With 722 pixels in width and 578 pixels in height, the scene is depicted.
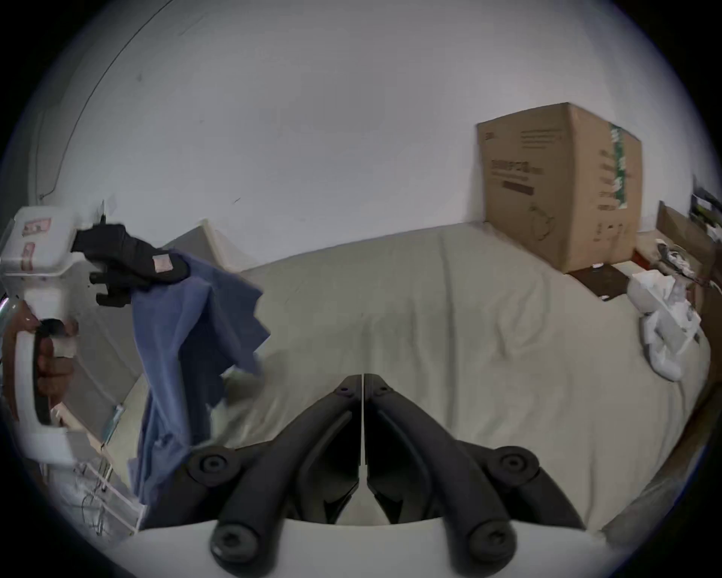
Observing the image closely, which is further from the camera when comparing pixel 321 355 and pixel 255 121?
pixel 255 121

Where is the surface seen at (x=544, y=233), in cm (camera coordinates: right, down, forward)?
(59.4, -18.1, 50.7)

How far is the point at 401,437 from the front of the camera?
0.199ft

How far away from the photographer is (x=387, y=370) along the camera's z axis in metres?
0.363

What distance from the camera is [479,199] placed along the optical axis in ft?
2.981

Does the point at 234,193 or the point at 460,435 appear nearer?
the point at 460,435

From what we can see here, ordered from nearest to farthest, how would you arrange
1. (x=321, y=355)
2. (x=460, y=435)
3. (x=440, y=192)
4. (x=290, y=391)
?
(x=460, y=435) → (x=290, y=391) → (x=321, y=355) → (x=440, y=192)

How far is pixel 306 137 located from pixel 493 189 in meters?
0.890

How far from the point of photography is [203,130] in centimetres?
73.3

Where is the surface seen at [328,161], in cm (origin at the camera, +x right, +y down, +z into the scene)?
(-14.9, -58.5, 86.3)

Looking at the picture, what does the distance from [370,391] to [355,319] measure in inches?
16.59

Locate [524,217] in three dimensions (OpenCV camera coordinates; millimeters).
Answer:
(599, -262, 603)

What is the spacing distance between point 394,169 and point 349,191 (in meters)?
0.234

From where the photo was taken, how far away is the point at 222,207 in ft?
3.184

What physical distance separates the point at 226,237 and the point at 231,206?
0.621ft

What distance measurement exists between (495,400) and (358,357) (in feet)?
0.857

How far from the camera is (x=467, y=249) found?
2.287 feet

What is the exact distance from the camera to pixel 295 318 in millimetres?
570

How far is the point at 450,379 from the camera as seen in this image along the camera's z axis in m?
0.314

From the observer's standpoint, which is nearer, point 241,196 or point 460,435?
point 460,435

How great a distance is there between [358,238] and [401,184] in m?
0.339

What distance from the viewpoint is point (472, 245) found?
0.714 metres

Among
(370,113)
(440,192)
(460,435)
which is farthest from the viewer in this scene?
(440,192)
